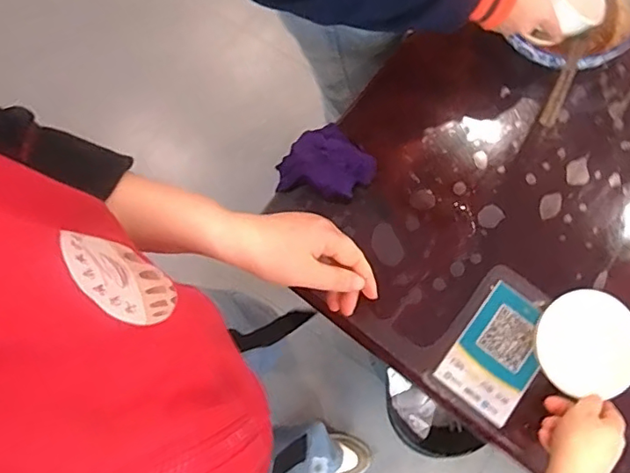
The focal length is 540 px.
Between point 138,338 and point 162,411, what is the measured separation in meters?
0.035

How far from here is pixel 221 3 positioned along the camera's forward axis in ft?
4.853

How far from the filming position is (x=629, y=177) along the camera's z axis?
61.1 centimetres

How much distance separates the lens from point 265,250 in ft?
1.402

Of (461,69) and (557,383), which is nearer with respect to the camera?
(557,383)

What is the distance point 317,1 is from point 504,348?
416mm

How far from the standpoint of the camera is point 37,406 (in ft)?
0.708

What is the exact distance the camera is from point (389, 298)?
0.620m

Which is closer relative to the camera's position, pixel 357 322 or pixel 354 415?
pixel 357 322

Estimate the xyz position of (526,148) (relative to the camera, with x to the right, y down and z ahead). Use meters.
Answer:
(0.261, -0.109, 0.632)

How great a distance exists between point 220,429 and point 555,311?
1.299 feet

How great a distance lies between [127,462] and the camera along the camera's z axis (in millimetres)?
236

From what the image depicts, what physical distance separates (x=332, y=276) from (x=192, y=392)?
188mm

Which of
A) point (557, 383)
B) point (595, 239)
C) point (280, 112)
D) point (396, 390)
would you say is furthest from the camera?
point (280, 112)

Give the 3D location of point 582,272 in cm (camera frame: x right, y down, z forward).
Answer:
(31.2, 4.2, 60.0)

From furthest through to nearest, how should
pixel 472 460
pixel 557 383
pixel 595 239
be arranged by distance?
pixel 472 460
pixel 595 239
pixel 557 383

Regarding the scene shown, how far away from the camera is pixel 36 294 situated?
233mm

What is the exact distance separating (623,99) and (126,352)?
63.9 cm

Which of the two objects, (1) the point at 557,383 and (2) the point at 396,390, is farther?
(2) the point at 396,390

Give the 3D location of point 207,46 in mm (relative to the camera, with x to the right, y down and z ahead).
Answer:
(-287, -522, 1487)

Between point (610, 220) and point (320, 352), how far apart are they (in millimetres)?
805

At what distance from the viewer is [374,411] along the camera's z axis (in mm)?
1268

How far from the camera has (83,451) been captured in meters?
0.224
